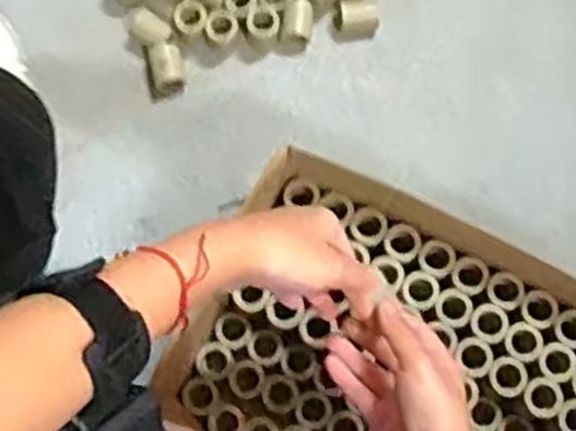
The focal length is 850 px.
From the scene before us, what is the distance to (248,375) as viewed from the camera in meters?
0.67

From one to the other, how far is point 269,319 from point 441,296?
0.430 ft

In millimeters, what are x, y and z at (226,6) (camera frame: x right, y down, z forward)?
(-53, -183, 741)

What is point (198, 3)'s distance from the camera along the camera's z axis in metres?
0.74

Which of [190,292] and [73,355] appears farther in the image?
[190,292]

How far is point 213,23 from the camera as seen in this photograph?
741 millimetres

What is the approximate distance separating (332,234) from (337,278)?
1.32 inches

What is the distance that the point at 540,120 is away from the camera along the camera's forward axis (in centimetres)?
75.9

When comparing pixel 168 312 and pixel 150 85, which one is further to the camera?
pixel 150 85

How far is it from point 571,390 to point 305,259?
0.934ft

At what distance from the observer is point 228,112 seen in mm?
758

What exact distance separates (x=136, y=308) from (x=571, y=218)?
19.10 inches

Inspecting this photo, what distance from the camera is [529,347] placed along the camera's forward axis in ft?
2.08

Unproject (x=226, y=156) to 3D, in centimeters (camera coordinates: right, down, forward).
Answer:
(-5.4, -5.2, 75.1)

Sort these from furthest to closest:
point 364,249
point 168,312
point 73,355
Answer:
point 364,249
point 168,312
point 73,355

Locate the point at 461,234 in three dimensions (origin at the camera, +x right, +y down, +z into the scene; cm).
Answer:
(13.3, 1.4, 65.1)

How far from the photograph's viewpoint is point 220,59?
2.502 ft

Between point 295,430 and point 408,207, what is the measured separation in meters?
0.19

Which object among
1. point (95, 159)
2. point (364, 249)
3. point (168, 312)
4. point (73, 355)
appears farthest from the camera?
point (95, 159)

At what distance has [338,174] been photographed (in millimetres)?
651

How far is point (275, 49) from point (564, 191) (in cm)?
28.5

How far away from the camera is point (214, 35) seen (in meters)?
0.74

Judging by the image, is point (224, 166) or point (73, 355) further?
point (224, 166)
